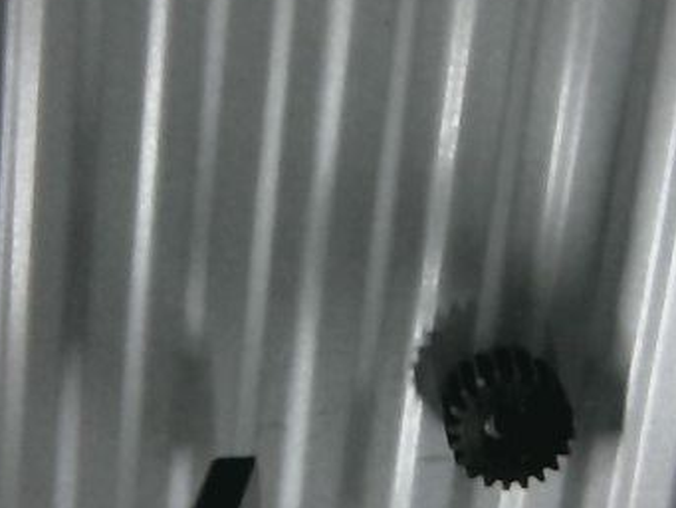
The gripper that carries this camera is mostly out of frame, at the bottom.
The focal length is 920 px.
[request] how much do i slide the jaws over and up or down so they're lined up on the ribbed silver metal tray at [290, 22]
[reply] Left: 3.0 centimeters, up: 8.1 centimeters.
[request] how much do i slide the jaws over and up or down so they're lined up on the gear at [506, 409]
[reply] Right: 0.6 centimeters, up: 1.7 centimeters.
